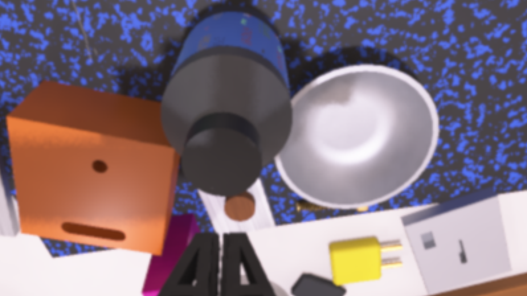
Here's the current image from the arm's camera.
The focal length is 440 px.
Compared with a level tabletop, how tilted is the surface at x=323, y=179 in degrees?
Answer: 53 deg.
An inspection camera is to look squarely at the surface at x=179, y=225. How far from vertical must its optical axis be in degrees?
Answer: 90 deg.
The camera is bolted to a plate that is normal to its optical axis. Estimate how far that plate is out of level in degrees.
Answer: 30 deg.
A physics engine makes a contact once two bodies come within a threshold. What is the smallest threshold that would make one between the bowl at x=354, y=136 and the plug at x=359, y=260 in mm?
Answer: 58 mm.
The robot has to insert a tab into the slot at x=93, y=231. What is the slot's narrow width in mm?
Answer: 10 mm.
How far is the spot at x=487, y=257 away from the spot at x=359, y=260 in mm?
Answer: 98 mm.
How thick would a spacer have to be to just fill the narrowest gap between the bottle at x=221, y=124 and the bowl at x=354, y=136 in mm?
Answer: 6 mm.
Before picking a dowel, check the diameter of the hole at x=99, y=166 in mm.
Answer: 9 mm.
